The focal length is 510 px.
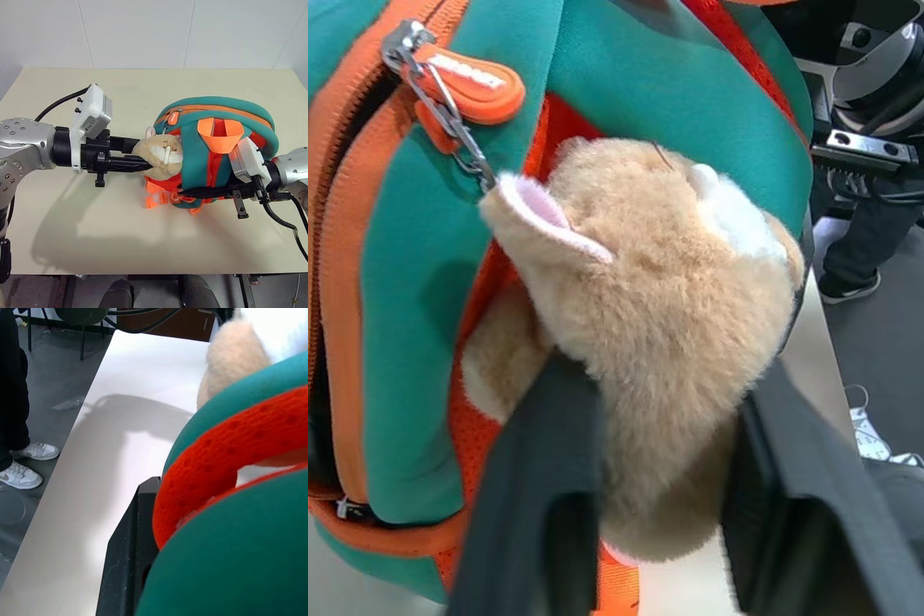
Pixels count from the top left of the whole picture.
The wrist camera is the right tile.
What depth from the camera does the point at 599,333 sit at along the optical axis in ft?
0.23

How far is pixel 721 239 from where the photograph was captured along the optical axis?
76 mm

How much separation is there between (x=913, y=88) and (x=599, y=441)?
30.6cm

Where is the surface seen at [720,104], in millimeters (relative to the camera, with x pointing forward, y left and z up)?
(122, -25, 49)

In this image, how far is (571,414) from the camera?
0.07 meters

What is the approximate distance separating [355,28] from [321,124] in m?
0.02

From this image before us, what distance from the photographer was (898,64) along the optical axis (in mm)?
272

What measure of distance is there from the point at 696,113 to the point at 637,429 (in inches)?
3.21

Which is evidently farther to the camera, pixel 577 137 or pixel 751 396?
pixel 577 137

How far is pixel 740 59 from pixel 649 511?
0.11 meters

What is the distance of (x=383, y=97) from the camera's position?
0.334 feet

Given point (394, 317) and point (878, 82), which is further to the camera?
point (878, 82)

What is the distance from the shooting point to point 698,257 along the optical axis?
0.241 ft

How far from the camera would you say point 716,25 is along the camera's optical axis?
5.03 inches

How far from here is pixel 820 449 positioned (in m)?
0.06

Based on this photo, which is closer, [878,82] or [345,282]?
[345,282]

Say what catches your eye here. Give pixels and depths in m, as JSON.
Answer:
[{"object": "plush toy", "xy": [655, 309], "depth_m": 0.070}]

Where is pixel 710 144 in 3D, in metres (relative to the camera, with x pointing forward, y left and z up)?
(0.121, -0.022, 0.039)
